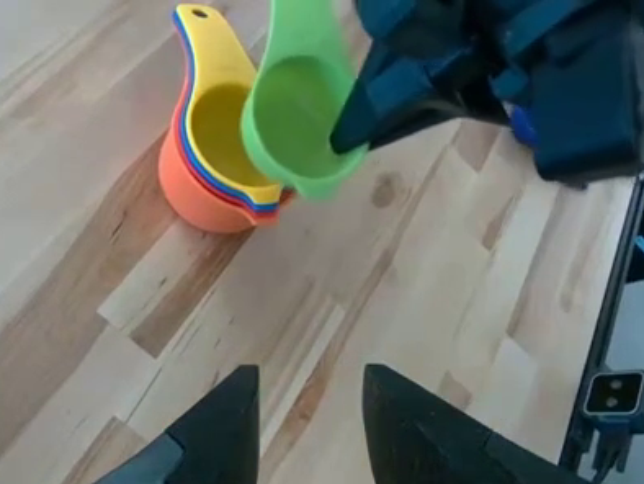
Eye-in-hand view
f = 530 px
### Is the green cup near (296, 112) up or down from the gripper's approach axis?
up

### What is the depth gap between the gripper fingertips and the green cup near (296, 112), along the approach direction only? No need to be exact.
about 8 in

